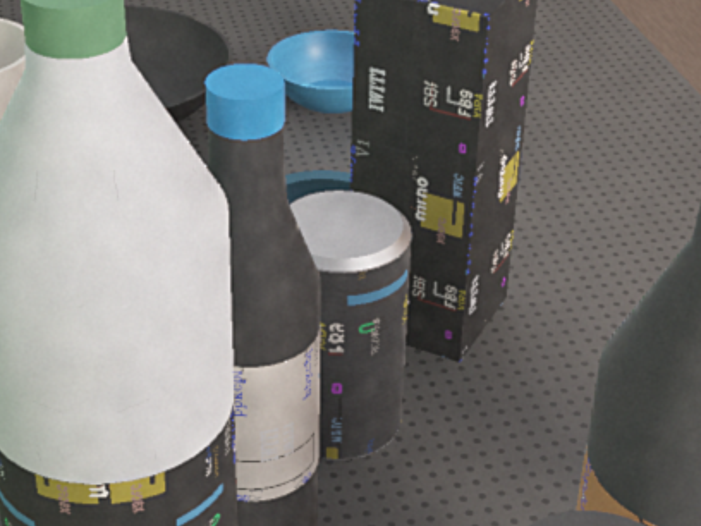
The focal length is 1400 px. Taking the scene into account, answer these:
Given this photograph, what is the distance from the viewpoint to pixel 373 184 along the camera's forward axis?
0.729m

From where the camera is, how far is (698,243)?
1.409 ft

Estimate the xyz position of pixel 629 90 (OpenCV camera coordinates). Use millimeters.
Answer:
(206, -127, 1035)

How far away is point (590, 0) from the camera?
3.826 ft

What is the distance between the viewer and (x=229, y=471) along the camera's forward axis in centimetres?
50.1

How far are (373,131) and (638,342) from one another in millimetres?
291

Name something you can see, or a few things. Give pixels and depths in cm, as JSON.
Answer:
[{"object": "box", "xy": [445, 126], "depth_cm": 69.0}, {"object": "bottle", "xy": [103, 346], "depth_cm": 42.8}, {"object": "can", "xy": [358, 317], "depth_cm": 64.4}]

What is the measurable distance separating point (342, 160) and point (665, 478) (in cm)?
52.5

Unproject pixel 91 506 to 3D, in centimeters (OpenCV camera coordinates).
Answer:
(-8.6, 8.1, 46.5)

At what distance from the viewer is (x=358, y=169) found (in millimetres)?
729

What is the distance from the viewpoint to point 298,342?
1.899 feet

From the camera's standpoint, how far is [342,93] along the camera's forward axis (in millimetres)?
959

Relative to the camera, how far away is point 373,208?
0.664m
